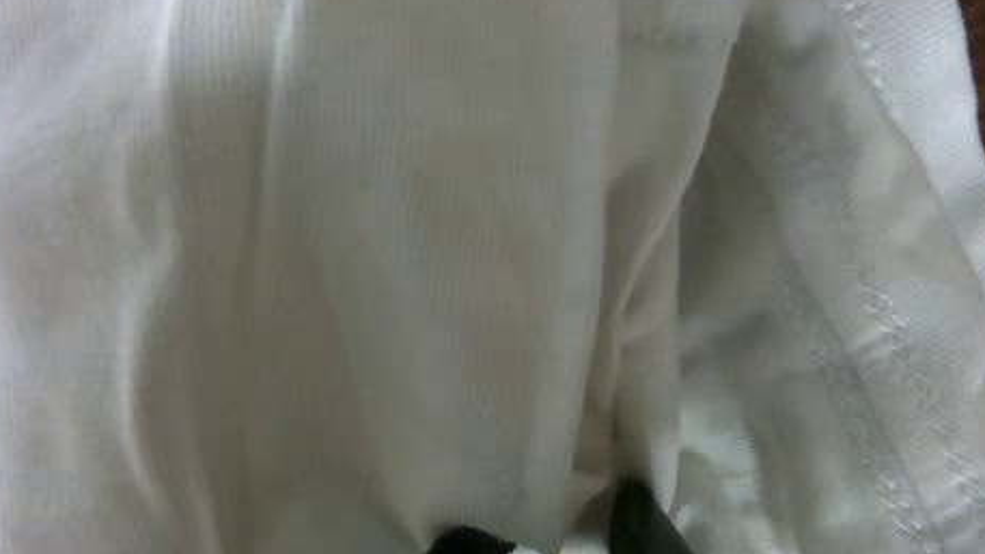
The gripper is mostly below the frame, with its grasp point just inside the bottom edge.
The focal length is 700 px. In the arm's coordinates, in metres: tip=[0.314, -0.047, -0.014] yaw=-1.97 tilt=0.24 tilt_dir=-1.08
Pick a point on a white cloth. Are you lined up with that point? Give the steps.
White cloth: pixel (427, 212)
Spot straight below the gripper: (556, 542)
Error right in the image ≈ -0.016 m
Error up in the image ≈ 0.045 m
Image right, in the arm's axes = (cos(yaw), sin(yaw)) = (cos(-1.97), sin(-1.97)) = (-0.389, -0.921)
Image up, in the arm's axes = (-sin(yaw), cos(yaw)) = (0.921, -0.389)
Move = error right × image right + error up × image up = -0.016 × (-0.389, -0.921) + 0.045 × (0.921, -0.389) = (0.048, -0.003) m
Target = tip + move = (0.314, -0.047) + (0.048, -0.003) = (0.362, -0.050) m
Length of the move = √(0.048² + (-0.003)²) = 0.048 m
Lined up (within 0.02 m)? 0.048 ≥ 0.02, so no
